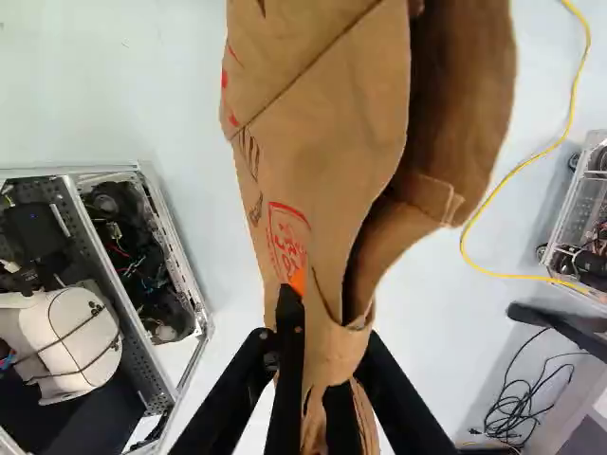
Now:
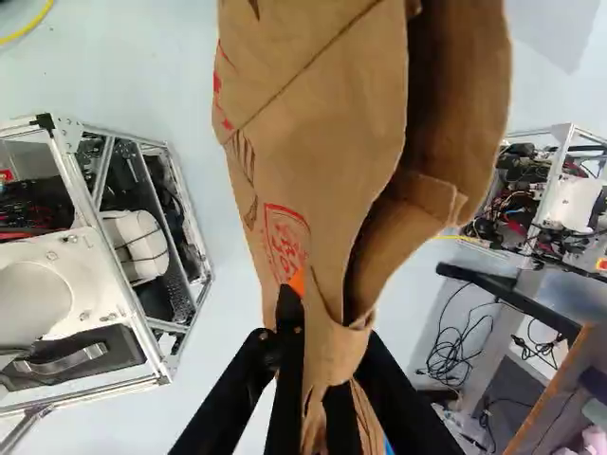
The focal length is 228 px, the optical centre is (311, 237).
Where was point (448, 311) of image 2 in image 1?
[518, 362]
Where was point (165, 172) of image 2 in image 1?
[139, 202]
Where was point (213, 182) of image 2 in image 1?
[208, 209]
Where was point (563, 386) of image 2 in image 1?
out of view
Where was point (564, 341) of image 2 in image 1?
out of view
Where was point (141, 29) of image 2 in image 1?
[105, 12]
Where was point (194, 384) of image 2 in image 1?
hidden
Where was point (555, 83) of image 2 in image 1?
out of view
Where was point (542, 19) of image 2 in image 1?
out of view
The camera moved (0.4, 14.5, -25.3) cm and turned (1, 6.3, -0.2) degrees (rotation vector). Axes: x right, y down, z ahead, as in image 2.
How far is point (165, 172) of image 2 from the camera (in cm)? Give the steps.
Same point in image 1: (139, 202)
Lens distortion: small
Corrected for the turn = (139, 202) rotated by (-1, -6.3, 0.2) degrees = (97, 202)
Shift in x = 97 - 165 = -68 px
Pixels from centre = 97 - 311 = -214 px
Depth = (focal length * move right - pixels from centre * move ahead) / shift = (228 * 0.4 - (-214) * (-25.3)) / (-68) = (91.2 - 5414.2) / (-68) = -5323 / (-68) = 78.3 cm
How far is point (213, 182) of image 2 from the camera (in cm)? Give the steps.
Same point in image 1: (208, 209)
Lens distortion: small
Corrected for the turn = (208, 209) rotated by (-1, -6.3, 0.2) degrees = (176, 211)
Shift in x = 176 - 213 = -37 px
Pixels from centre = 176 - 311 = -135 px
Depth = (focal length * move right - pixels from centre * move ahead) / shift = (228 * 0.4 - (-135) * (-25.3)) / (-37) = (91.2 - 3415.5) / (-37) = -3324.3 / (-37) = 89.8 cm
